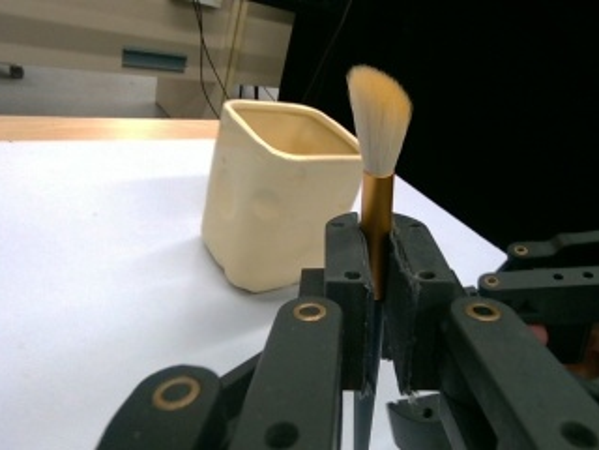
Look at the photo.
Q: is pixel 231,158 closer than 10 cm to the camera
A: No
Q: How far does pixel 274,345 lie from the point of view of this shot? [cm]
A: About 6.3 cm from the camera.
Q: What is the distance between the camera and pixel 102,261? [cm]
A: 27.0 cm, roughly.
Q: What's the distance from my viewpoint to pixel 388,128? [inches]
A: It's roughly 3.4 in from the lens.
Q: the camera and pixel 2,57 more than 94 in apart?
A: No
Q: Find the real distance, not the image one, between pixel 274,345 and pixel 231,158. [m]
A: Roughly 0.197 m.
